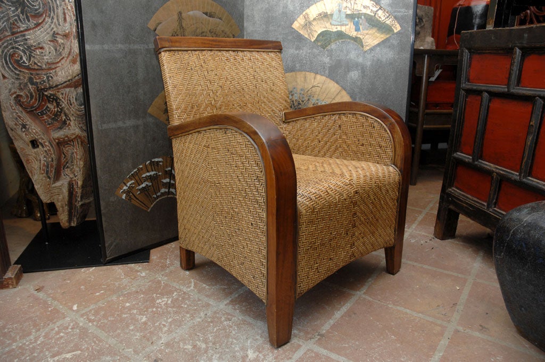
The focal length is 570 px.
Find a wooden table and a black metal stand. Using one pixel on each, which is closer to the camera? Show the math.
Wooden table: at (422, 113), depth: about 312.9 cm
Black metal stand: at (69, 248), depth: about 228.6 cm
Compare the depths: 228.6 < 312.9
Answer: black metal stand
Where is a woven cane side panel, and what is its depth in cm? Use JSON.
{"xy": [223, 202], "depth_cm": 179.3}
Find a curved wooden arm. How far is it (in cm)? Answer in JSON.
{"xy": [274, 209], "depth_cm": 157.8}
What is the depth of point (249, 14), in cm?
252.8
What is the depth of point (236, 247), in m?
1.781
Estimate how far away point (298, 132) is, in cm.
219.7
